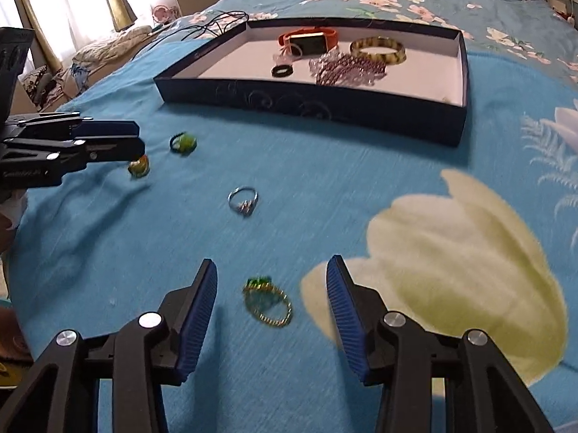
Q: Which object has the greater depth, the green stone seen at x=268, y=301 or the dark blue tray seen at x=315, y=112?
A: I think the dark blue tray.
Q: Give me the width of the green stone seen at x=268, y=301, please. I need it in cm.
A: Somewhere near 1.8 centimeters.
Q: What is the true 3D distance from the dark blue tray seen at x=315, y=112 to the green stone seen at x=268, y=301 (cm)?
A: My estimate is 14.2 centimeters.
